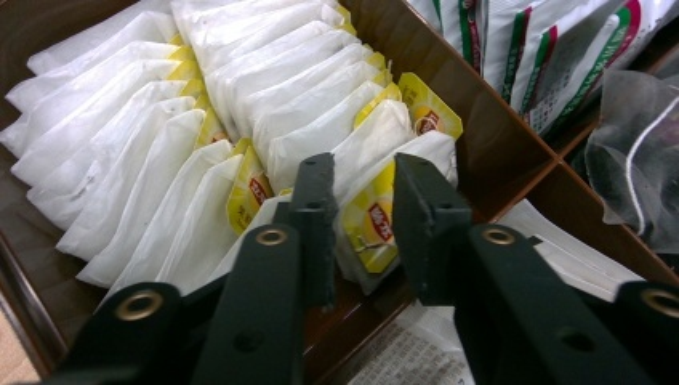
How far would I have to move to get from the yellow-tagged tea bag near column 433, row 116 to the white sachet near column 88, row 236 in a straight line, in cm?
around 11 cm
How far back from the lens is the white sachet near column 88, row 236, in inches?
around 4 in
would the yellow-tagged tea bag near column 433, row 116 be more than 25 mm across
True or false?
false
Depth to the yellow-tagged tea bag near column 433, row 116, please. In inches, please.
around 5 in
